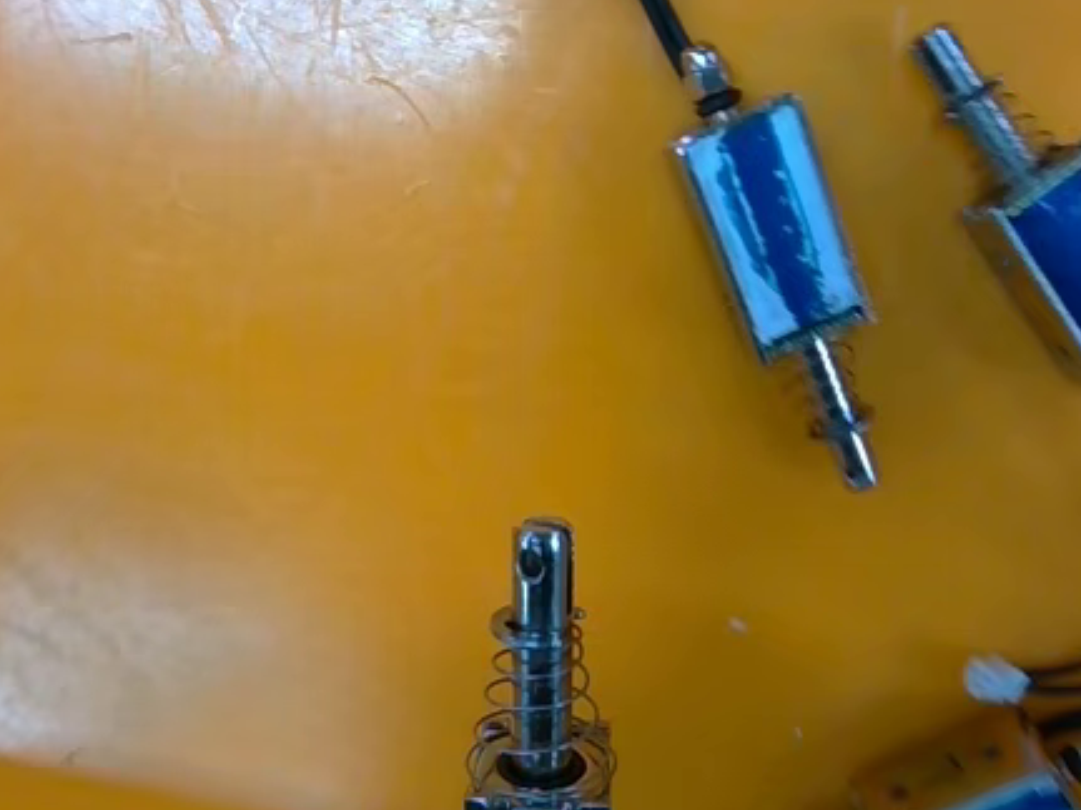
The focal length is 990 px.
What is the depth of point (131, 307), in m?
0.142
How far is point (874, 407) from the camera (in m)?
0.135
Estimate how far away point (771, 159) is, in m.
0.119
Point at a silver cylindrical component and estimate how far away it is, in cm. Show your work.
Position in the image: (976, 104)
Edges: (934, 29), (1023, 184)
Size in pixels = sqrt((1023 - 934)**2 + (184 - 29)**2) = 179 px
Physical size ~ 2.2 cm
Depth = focal length * physical size / size in pixels = 990 * 2.2 / 179 = 12.2 cm
